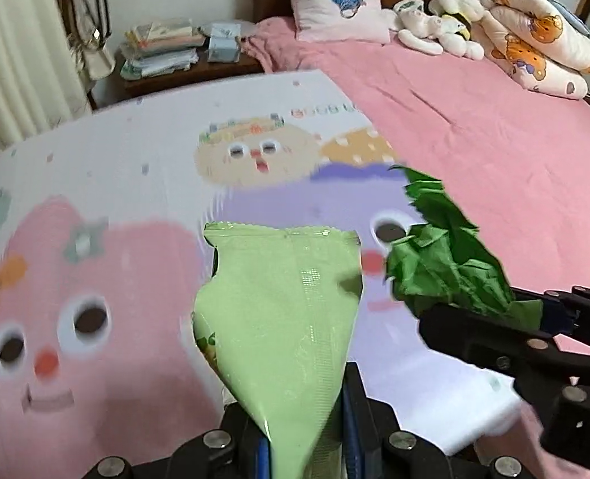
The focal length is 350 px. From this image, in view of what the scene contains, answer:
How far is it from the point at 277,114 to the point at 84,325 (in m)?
0.41

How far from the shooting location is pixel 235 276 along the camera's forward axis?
111mm

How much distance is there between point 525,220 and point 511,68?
1.09 metres

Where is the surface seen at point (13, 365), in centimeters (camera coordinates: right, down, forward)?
(-30.5, 12.1, 26.5)

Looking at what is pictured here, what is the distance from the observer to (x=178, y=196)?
412 millimetres

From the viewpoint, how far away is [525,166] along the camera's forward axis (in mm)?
783

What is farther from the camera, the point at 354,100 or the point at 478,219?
the point at 354,100

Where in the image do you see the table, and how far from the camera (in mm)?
[89,221], 382 mm

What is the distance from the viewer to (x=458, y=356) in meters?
0.11

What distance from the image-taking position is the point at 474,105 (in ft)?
3.06

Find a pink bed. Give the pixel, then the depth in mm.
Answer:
(502, 131), 872 mm

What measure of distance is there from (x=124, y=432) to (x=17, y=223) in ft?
1.10

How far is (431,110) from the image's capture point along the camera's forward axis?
84.9 cm

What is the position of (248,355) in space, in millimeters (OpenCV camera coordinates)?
(-13, 32, 92)

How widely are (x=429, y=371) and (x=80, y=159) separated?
1.788 ft

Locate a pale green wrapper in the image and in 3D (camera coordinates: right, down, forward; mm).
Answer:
(281,323), at (-4, 25, 103)

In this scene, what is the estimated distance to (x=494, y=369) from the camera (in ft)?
0.32

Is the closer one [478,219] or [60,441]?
[60,441]

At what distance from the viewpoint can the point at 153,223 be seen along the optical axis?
385mm

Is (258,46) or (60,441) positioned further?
(258,46)
